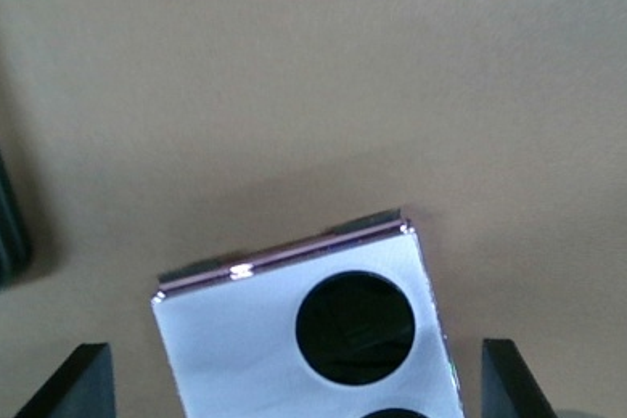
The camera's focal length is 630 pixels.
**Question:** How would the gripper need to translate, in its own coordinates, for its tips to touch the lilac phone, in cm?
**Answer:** 0.5 to the right, 0.5 down, 0.1 forward

